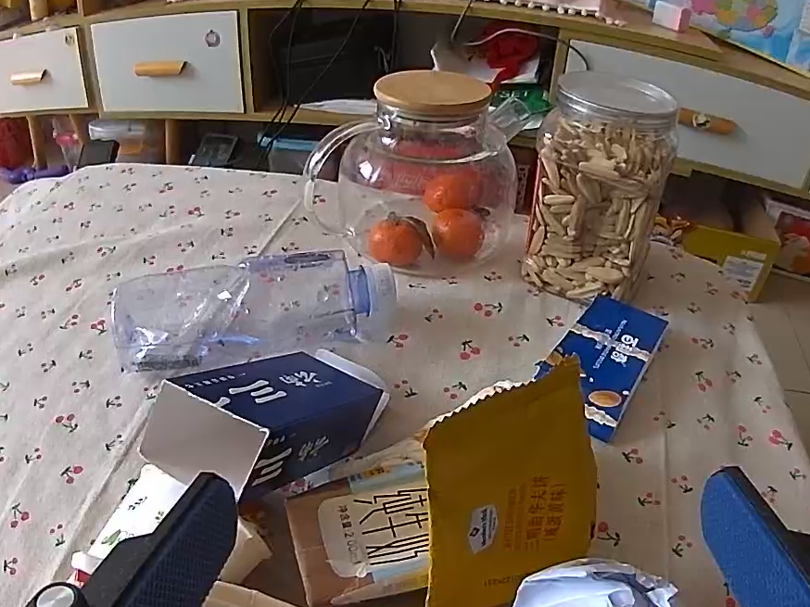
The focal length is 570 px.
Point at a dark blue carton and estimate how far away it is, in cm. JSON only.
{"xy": [278, 421], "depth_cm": 21.6}
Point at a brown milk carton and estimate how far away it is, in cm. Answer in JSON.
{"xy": [361, 532], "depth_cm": 22.5}
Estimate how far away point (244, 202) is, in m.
0.474
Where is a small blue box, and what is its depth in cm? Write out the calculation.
Pixel: (612, 365)
Edges: (559, 341), (638, 383)
Size in pixels = √((638 - 559)² + (383 - 341)²) = 89 px
Physical size ≈ 5.6 cm
Depth = focal length · physical size / size in pixels = 570 · 5.6 / 89 = 35.9 cm
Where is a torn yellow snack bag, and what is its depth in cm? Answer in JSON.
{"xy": [510, 486], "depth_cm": 20.1}
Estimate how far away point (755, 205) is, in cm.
103.4
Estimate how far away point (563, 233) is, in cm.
39.1
